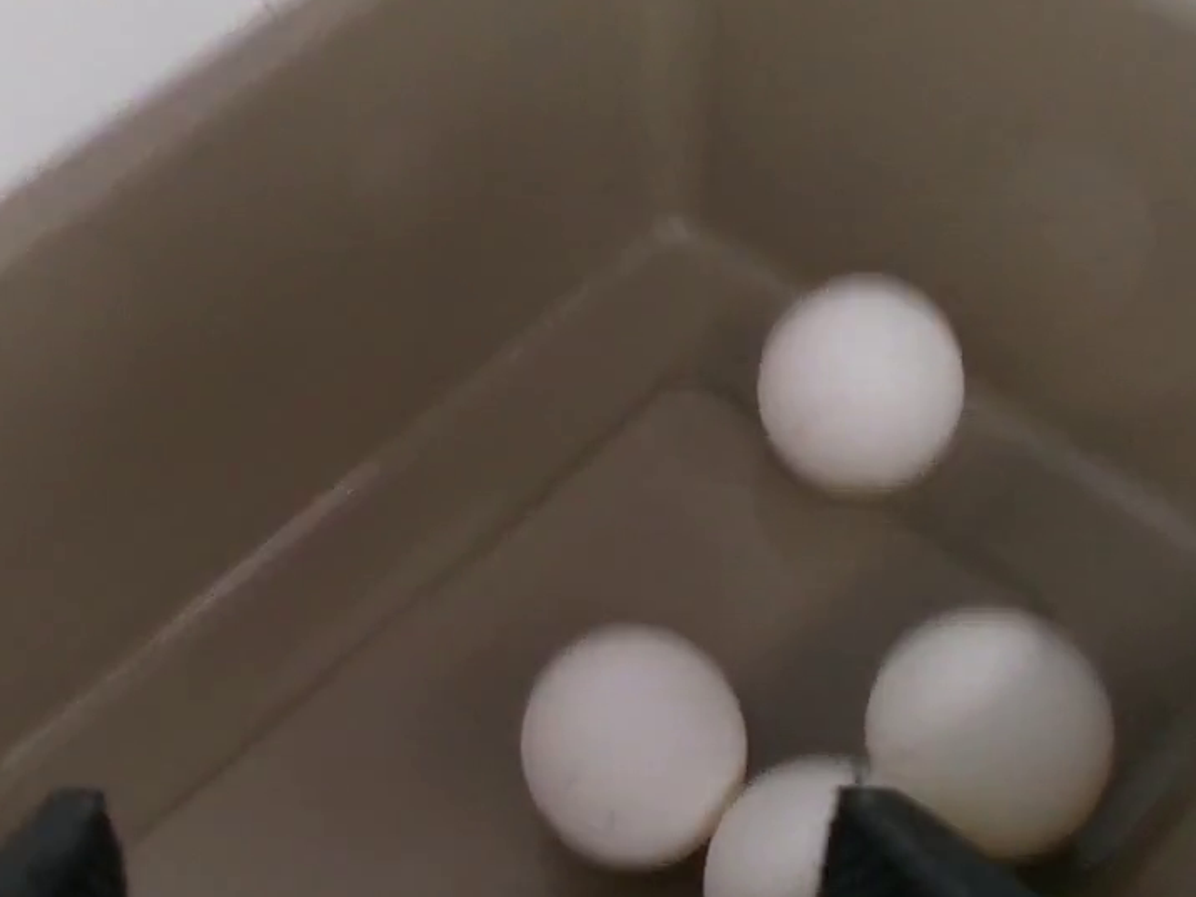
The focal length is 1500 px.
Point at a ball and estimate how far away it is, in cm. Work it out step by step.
Pixel: (632, 742)
Opposite edges: (570, 846), (691, 644)
Size in pixels = √((691 − 570)² + (846 − 644)²) = 235 px
Actual size ≈ 4.0 cm
Distance = focal length × actual size ÷ size in pixels = 1500 × 4.0 ÷ 235 = 25.5 cm
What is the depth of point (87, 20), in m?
0.277
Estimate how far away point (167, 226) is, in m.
0.281
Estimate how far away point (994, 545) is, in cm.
28.1
